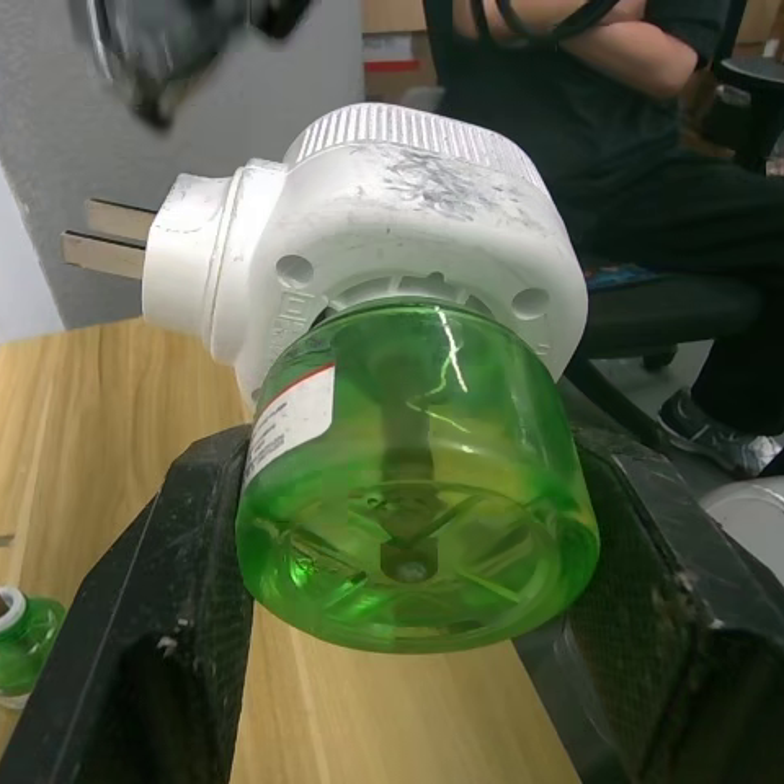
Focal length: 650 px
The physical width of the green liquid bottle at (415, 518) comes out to 3.8 centimeters.
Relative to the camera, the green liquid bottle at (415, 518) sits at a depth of 6.7 centimeters.
